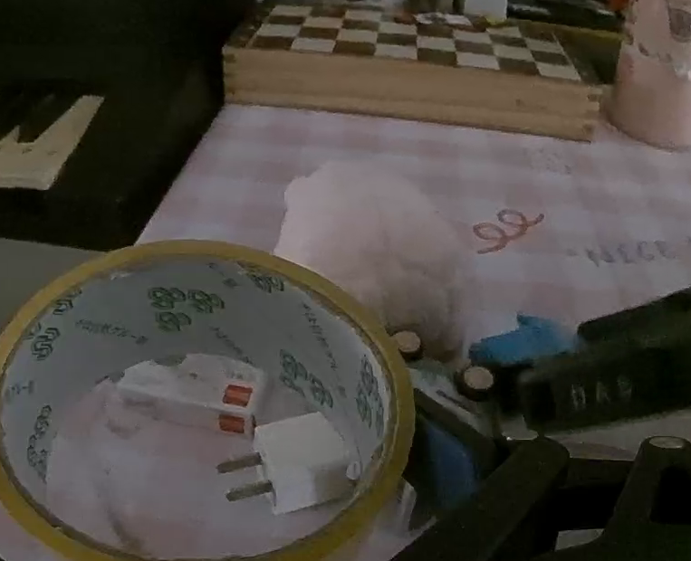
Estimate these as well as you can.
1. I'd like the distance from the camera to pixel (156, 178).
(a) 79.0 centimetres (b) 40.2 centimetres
(b)
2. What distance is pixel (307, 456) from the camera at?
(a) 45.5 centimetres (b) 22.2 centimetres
(b)
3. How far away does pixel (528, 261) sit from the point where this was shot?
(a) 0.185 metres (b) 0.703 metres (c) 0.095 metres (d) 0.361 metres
(d)
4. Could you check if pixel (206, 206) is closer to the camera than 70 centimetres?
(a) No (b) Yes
(b)
